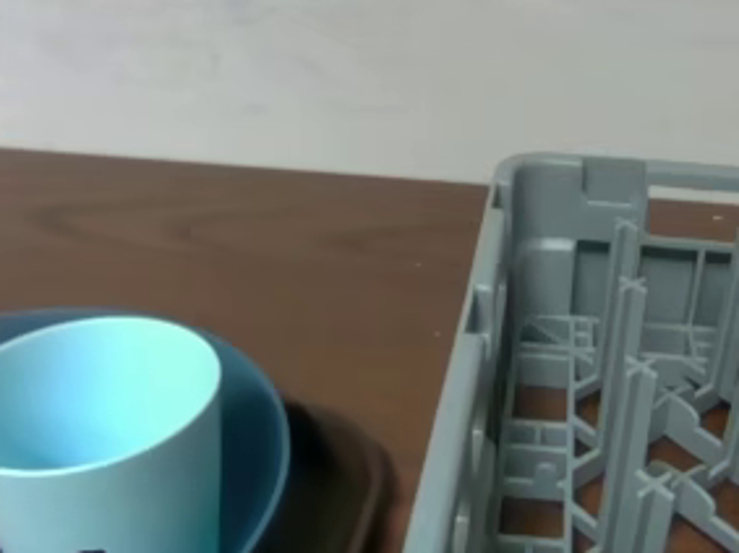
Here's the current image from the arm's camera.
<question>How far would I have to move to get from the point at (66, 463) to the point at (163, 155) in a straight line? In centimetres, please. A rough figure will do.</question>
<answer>About 40 cm.</answer>
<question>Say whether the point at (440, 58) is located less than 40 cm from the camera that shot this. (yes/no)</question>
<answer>No.</answer>
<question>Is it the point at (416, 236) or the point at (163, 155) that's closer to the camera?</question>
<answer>The point at (416, 236).</answer>
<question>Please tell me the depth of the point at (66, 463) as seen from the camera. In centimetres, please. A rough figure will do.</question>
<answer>About 30 cm.</answer>
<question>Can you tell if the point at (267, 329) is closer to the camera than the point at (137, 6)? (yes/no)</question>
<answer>Yes.</answer>
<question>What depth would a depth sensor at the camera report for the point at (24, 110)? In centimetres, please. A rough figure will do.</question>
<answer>About 68 cm.</answer>
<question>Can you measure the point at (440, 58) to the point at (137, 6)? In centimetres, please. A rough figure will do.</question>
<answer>About 21 cm.</answer>
